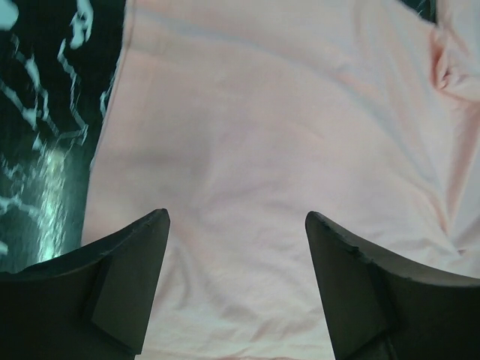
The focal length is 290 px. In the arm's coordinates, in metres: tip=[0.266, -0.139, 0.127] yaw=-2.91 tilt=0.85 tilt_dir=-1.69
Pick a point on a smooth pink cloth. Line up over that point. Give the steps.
Smooth pink cloth: at (262, 127)
Where the gripper would land: (190, 194)
Gap right in the picture ≈ 0.068 m
Gap up in the picture ≈ 0.061 m
Picture right, in the arm's axes = (cos(yaw), sin(yaw)) = (cos(-2.91), sin(-2.91)) = (-0.973, -0.230)
Picture up, in the arm's axes = (-sin(yaw), cos(yaw)) = (0.230, -0.973)
Move = gap right * picture right + gap up * picture up = 0.068 * (-0.973, -0.230) + 0.061 * (0.230, -0.973) = (-0.052, -0.075) m
Goal = tip + move = (0.266, -0.139) + (-0.052, -0.075) = (0.214, -0.214) m
Distance to move = sqrt((-0.052)^2 + (-0.075)^2) = 0.091 m
Lined up to begin with (within 0.02 m)? 0.091 >= 0.02, so no
